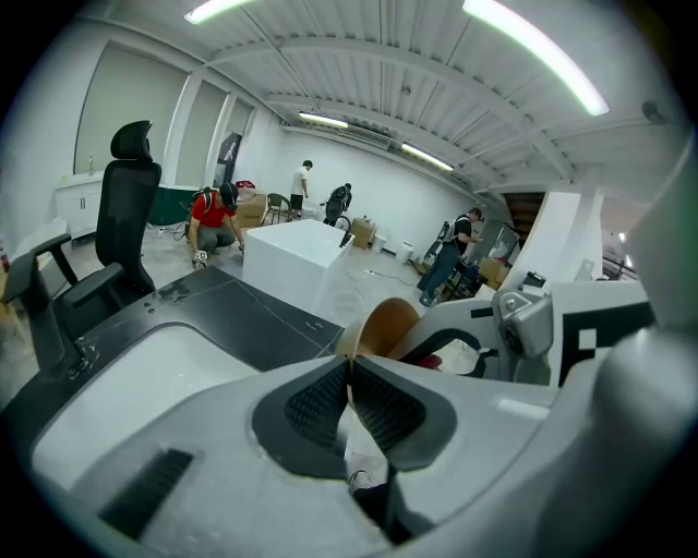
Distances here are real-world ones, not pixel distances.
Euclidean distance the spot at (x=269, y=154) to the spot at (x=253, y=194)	242 centimetres
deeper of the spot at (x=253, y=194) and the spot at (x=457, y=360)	the spot at (x=253, y=194)
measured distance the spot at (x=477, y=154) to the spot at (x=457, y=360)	338 centimetres
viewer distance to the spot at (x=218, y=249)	181 centimetres
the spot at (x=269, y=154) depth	381 centimetres
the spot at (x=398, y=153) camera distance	371 centimetres
